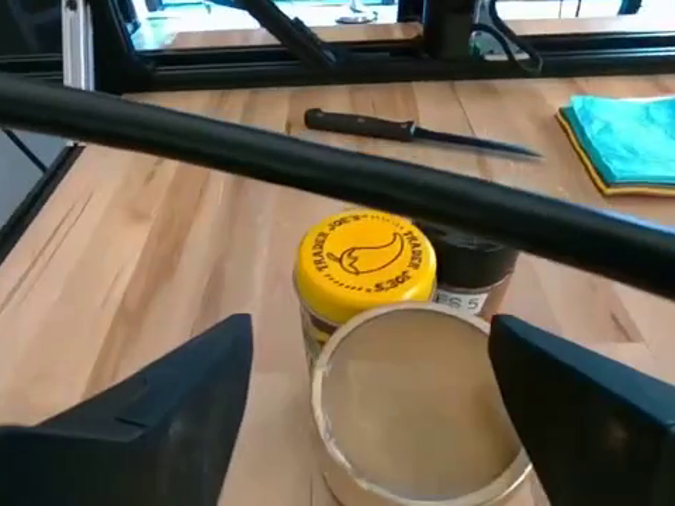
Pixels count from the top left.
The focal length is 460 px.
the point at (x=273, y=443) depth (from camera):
0.22 m
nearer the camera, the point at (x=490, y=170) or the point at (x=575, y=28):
The point at (x=490, y=170)
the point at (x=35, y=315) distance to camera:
0.28 m
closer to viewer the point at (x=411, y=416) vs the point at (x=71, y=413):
The point at (x=71, y=413)
